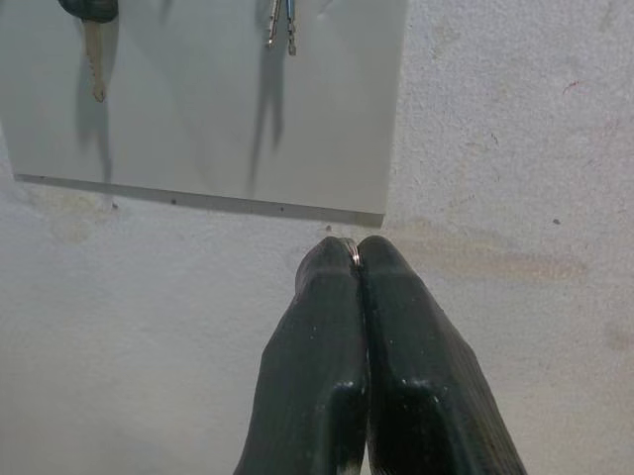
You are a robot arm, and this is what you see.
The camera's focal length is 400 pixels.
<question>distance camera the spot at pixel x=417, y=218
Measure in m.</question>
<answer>Around 0.243 metres.</answer>
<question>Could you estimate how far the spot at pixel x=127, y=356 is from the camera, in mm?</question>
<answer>Around 352 millimetres.</answer>
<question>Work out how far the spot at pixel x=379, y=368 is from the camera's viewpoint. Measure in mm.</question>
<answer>Around 61 millimetres.</answer>
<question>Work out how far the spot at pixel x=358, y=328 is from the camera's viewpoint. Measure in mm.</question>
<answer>Around 66 millimetres.</answer>
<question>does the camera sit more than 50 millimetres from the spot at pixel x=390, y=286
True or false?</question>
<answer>True.</answer>
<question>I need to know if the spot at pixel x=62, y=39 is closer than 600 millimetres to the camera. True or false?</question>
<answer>True.</answer>
